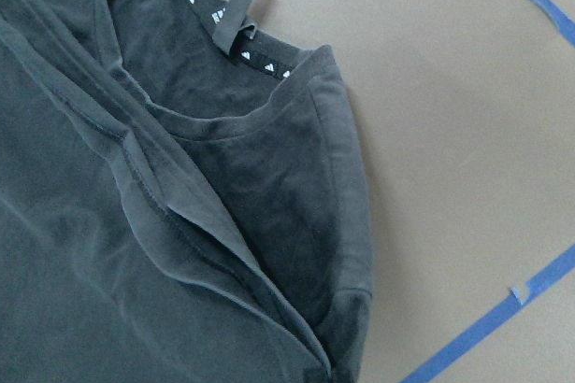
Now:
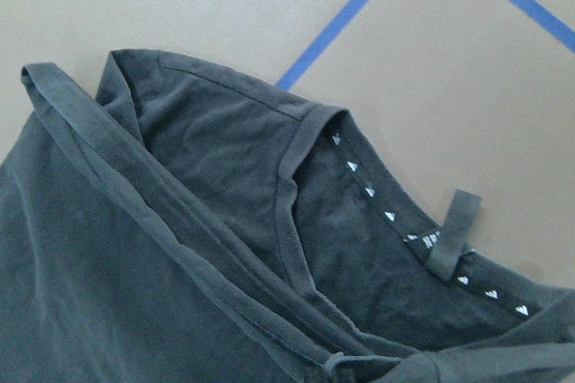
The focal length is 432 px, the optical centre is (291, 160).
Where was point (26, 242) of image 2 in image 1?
out of view
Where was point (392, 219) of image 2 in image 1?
[192, 2]
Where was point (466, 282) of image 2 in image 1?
[248, 57]
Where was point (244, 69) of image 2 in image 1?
out of view
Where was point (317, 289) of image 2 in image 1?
[123, 66]
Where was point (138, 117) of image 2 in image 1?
out of view
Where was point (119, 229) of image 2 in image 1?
out of view
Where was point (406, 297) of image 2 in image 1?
[197, 73]
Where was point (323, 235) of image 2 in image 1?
[135, 20]
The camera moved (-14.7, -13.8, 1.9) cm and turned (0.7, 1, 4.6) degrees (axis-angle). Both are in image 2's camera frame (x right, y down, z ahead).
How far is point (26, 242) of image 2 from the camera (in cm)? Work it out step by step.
In image 1: out of view, so can't triangulate
Estimated depth ≈ 33.8 cm
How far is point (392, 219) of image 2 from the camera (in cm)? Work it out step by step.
In image 1: (192, 2)
Lens distortion: small
With the camera's turn undone = (192, 2) rotated by (-0.7, -1, -4.6) degrees = (172, 16)
Shift in x = 172 − 392 = -220 px
Pixels from centre = 172 − 291 = -119 px
Depth = (focal length × move right − pixels from centre × move ahead) ÷ shift = (432 × (-14.7) − (-119) × 1.9) ÷ (-220) = (-6350.4 − (-226.1)) ÷ (-220) = -6124.3 ÷ (-220) = 27.8 cm
